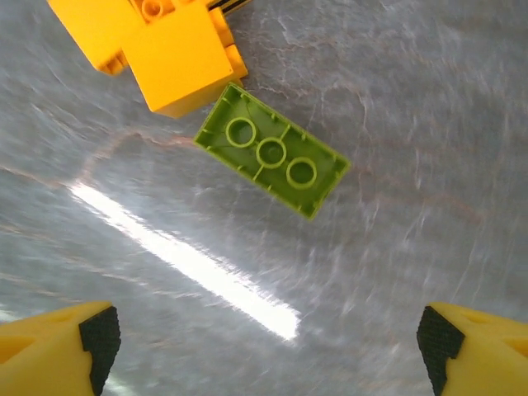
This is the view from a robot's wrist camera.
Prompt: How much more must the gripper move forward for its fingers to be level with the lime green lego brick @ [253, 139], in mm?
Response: I'd say 69 millimeters.

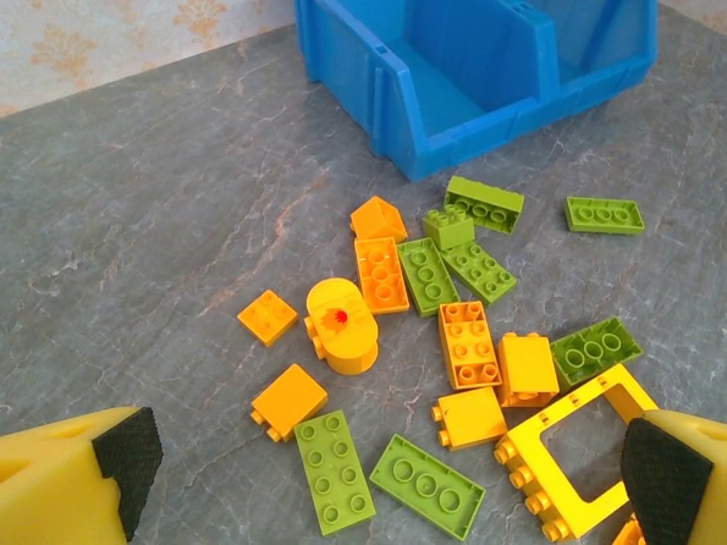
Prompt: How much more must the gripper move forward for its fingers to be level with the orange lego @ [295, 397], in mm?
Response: I'd say 168 millimeters.

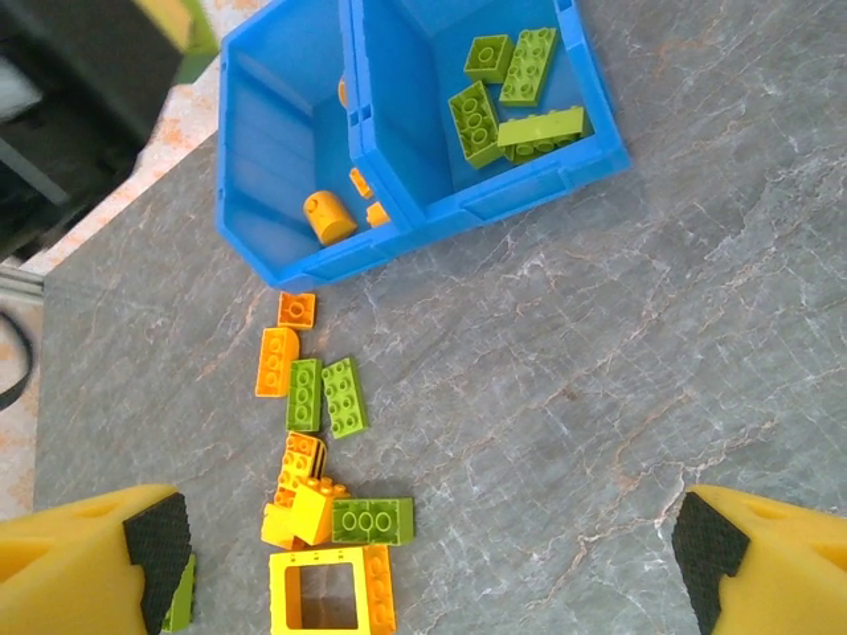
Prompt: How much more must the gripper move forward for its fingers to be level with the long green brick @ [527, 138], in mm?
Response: I'd say 322 millimeters.

